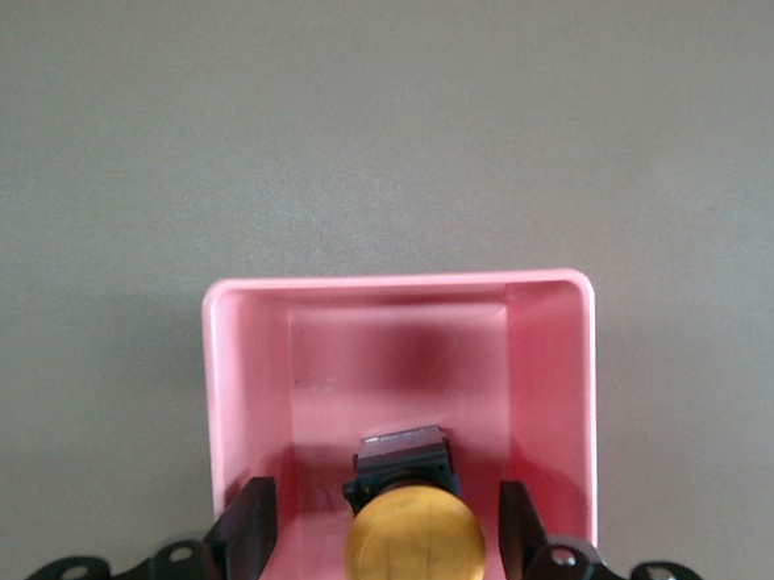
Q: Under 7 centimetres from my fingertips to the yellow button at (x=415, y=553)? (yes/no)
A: yes
